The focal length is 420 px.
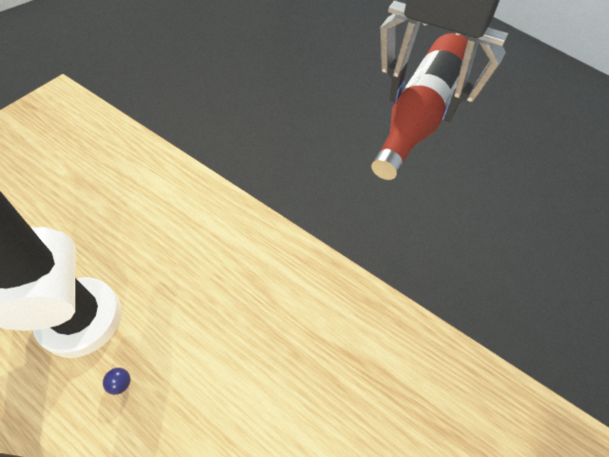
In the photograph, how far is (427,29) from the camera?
2301mm

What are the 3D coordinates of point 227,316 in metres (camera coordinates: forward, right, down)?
(0.723, -0.133, 0.152)

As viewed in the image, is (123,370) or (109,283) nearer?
(123,370)

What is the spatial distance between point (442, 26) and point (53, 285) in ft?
1.823

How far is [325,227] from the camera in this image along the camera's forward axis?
158.1 cm

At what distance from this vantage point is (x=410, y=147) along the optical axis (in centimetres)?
47.7

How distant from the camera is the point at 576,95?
2019mm

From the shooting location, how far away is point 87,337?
663 millimetres

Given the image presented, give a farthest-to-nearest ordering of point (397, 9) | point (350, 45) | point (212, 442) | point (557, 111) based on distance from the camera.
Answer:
1. point (350, 45)
2. point (557, 111)
3. point (212, 442)
4. point (397, 9)

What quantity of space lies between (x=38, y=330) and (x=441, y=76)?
70.4cm

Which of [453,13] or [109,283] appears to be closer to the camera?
[453,13]

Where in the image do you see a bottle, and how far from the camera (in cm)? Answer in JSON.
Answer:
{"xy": [422, 103], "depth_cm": 48.2}

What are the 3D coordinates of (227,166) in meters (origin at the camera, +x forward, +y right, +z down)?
(1.739, -0.319, -0.260)

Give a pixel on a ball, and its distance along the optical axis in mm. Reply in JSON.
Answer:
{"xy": [116, 381], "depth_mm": 625}

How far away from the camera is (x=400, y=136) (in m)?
0.472

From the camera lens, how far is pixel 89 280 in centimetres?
71.8

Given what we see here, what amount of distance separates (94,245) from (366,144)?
1288mm

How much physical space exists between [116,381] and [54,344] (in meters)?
0.125

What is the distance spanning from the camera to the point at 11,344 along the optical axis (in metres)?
0.691
